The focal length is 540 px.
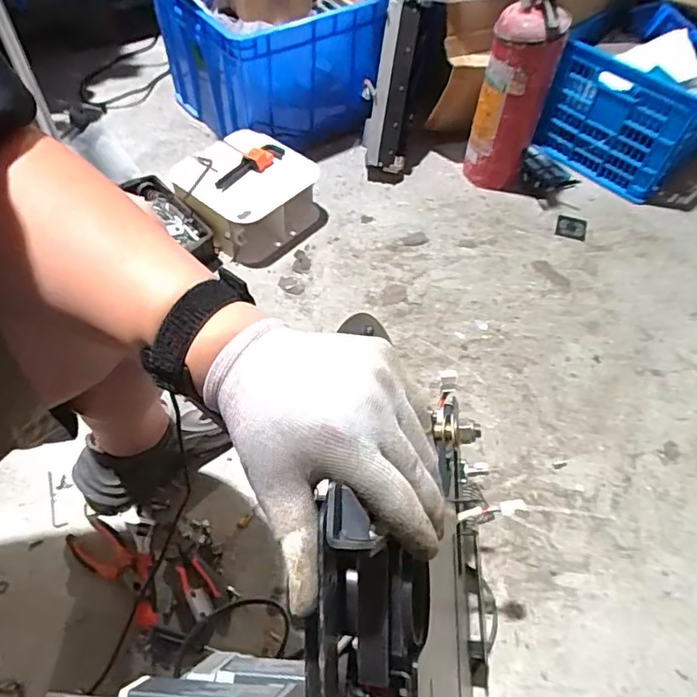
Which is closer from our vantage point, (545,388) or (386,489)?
(386,489)

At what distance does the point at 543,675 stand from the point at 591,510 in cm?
25.2

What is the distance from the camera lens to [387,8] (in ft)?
3.70

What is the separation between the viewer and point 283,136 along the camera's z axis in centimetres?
121.2

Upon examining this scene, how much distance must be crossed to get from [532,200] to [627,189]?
234mm

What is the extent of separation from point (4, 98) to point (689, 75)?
1.48 metres

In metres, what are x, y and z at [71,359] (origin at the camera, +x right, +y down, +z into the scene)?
(-0.222, 0.009, 0.433)

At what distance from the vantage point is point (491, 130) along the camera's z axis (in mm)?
1196

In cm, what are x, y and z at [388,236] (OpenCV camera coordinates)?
(8.9, -24.6, 118.5)

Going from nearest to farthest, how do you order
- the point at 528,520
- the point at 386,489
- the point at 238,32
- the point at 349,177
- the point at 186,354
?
the point at 386,489 → the point at 186,354 → the point at 528,520 → the point at 238,32 → the point at 349,177

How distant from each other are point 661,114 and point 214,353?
123.6 centimetres

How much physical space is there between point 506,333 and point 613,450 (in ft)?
0.92

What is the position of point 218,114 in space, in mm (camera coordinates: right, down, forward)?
(-318, -573, 1323)

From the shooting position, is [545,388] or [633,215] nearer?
[545,388]

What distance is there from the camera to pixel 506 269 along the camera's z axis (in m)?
1.14

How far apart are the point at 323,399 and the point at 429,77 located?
3.806 feet

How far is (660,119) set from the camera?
1158mm

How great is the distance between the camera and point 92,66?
1.55 metres

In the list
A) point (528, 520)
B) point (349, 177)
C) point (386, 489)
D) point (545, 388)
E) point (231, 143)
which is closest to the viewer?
point (386, 489)

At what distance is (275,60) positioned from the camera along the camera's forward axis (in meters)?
1.14

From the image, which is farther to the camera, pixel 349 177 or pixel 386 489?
pixel 349 177

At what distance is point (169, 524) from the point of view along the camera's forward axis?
2.582ft

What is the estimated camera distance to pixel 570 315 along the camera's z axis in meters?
1.06
